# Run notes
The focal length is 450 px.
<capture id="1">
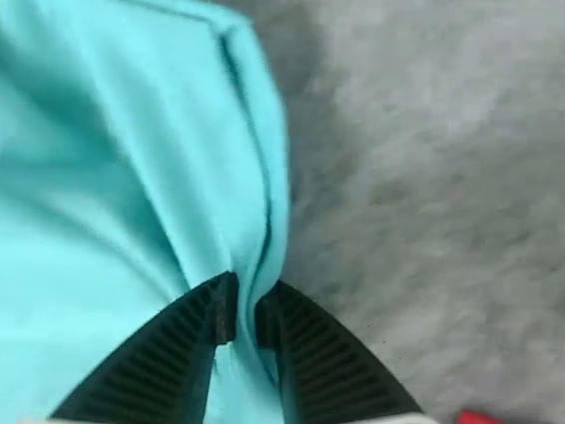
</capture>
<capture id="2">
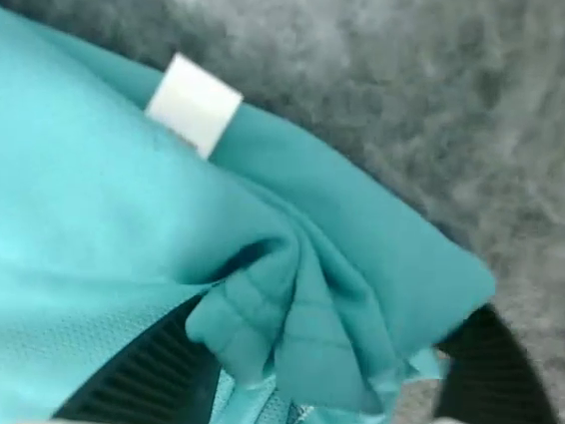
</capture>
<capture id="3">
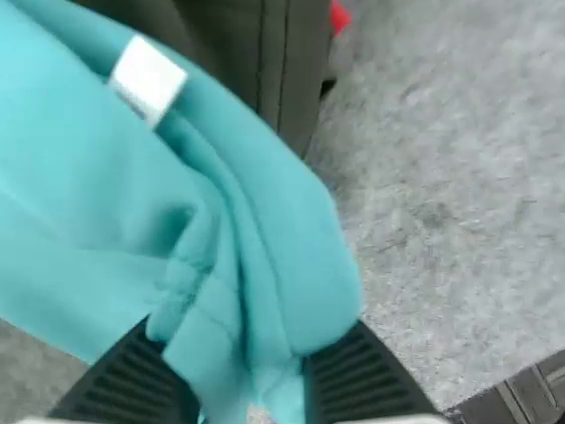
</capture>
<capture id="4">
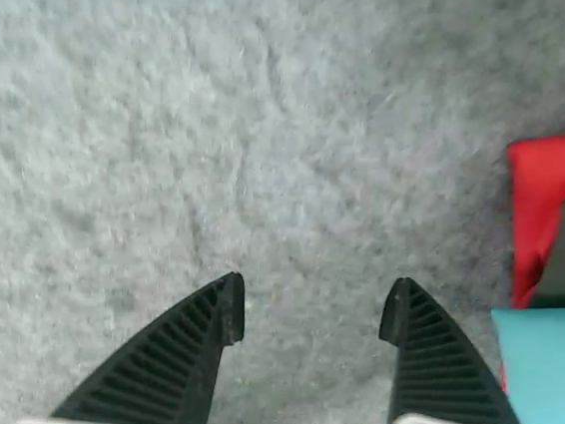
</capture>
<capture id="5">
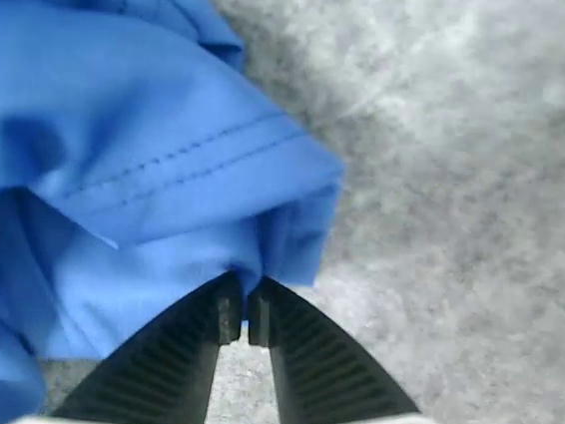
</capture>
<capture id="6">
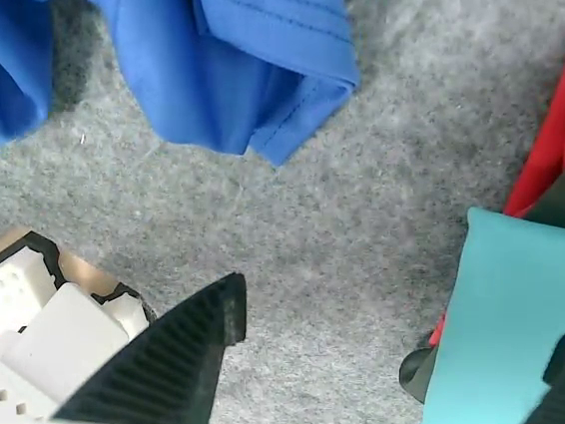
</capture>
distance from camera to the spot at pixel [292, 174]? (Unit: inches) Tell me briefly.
I'd estimate 7.2 in.
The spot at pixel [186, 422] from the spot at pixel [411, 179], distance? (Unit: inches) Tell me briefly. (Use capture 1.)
They're about 3.5 in apart.
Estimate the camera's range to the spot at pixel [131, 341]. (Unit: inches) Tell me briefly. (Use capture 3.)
It's 3.8 in away.
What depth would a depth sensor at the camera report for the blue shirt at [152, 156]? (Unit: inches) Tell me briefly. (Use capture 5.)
Approximately 4.1 in.
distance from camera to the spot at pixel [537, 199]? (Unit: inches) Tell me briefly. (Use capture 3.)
Approximately 8.0 in.
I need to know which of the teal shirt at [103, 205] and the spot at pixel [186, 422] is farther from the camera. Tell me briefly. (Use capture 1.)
The teal shirt at [103, 205] is farther.
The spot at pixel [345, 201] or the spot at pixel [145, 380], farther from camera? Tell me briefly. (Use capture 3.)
I'd go with the spot at pixel [345, 201].
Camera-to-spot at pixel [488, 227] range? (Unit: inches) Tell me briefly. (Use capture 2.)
Roughly 4.1 in from the viewpoint.
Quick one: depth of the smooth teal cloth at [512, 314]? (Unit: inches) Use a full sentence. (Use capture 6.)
The camera is 5.6 in from the smooth teal cloth at [512, 314].
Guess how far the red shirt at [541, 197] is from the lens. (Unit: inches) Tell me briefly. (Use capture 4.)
Roughly 7.5 in from the viewpoint.
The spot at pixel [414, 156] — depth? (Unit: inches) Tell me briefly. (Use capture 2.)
3.7 in, roughly.
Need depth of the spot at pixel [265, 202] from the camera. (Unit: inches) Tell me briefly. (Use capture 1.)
I'd estimate 5.1 in.
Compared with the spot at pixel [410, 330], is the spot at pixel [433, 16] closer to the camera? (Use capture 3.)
yes
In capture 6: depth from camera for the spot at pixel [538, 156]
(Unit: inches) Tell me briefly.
Approximately 6.1 in.
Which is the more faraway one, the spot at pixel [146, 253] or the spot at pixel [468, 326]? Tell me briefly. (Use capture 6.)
Looks like the spot at pixel [146, 253].
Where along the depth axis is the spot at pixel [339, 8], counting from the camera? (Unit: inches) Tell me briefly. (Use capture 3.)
Looks like 6.6 in.
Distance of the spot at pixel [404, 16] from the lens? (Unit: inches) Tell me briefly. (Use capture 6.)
5.8 in.
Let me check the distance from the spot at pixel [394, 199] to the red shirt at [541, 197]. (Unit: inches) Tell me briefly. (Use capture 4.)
My estimate is 2.4 in.
